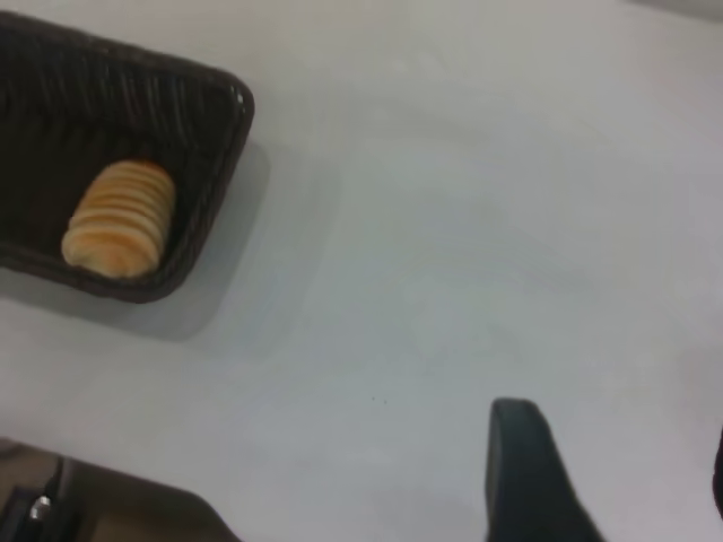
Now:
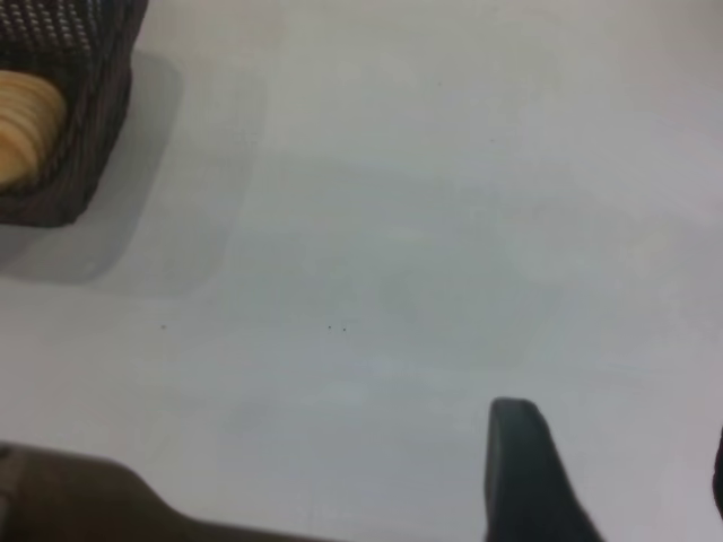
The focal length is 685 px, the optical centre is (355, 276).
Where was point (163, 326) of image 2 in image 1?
[242, 385]
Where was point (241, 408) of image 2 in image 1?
[300, 461]
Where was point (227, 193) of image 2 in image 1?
[301, 271]
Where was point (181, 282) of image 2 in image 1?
[258, 348]
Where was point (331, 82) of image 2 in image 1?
[396, 175]
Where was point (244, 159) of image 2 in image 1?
[317, 241]
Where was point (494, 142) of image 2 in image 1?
[533, 242]
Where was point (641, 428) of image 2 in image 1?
[630, 513]
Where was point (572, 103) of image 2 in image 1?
[607, 209]
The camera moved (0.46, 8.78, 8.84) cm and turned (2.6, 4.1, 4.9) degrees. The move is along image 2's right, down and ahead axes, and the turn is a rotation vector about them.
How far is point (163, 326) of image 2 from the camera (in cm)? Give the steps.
In image 1: (242, 385)
Lens distortion: small
With the camera's turn undone = (242, 385) rotated by (-2.6, -4.1, -4.9) degrees = (201, 431)
Parallax in y = 431 − 326 = 105 px
Pixels from centre = 431 − 276 = 155 px
Depth = (focal length × move down − pixels from centre × move ahead) / parallax = (685 × 8.78 − 155 × 8.84) / 105 = (6014.3 − 1370.2) / 105 = 4644.1 / 105 = 44.2 cm
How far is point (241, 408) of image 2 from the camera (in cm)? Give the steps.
In image 1: (300, 461)
Lens distortion: small
With the camera's turn undone = (300, 461) rotated by (-2.6, -4.1, -4.9) degrees = (267, 503)
Parallax in y = 503 − 408 = 95 px
Pixels from centre = 503 − 276 = 227 px
Depth = (focal length × move down − pixels from centre × move ahead) / parallax = (685 × 8.78 − 227 × 8.84) / 95 = (6014.3 − 2006.68) / 95 = 4007.62 / 95 = 42.2 cm
